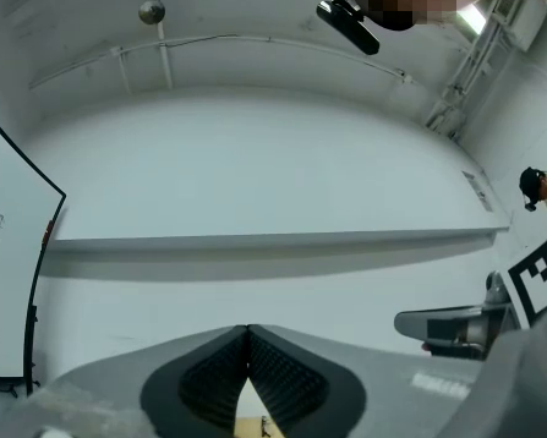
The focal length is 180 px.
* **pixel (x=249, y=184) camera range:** 861 mm
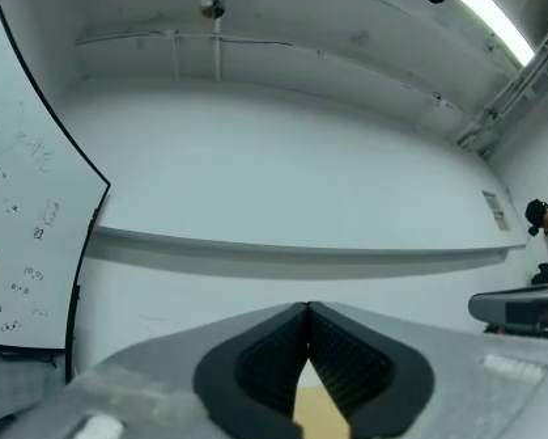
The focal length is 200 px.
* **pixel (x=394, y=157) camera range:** 1481 mm
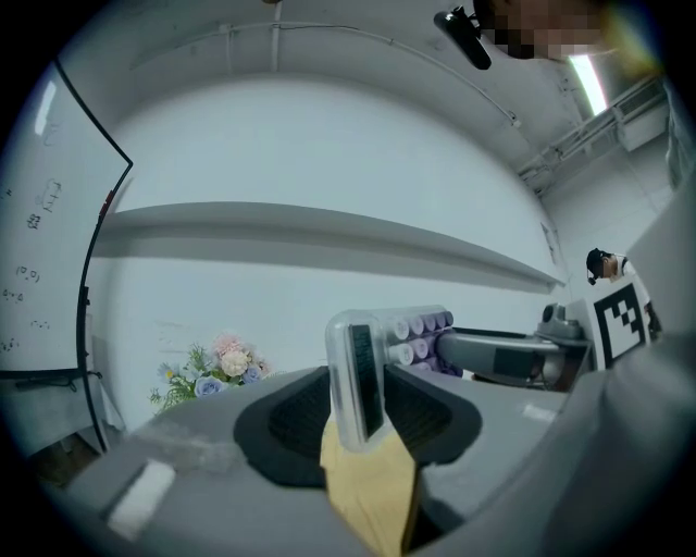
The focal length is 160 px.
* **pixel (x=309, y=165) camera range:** 516 mm
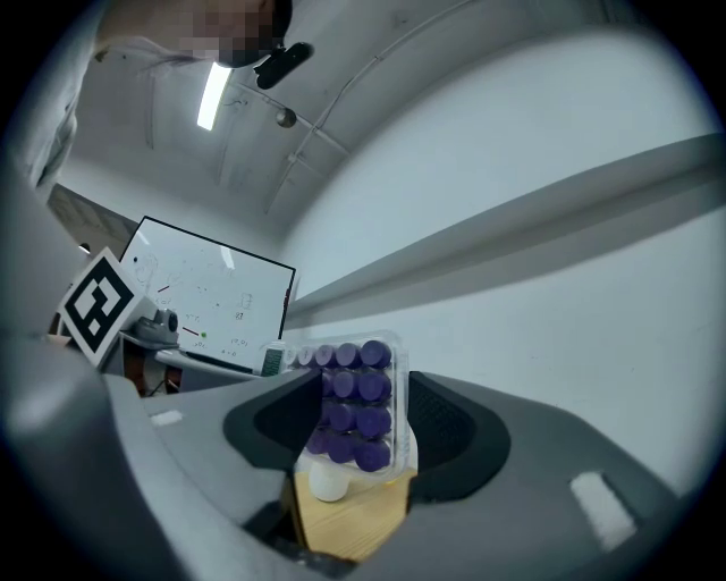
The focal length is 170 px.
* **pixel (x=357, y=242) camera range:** 766 mm
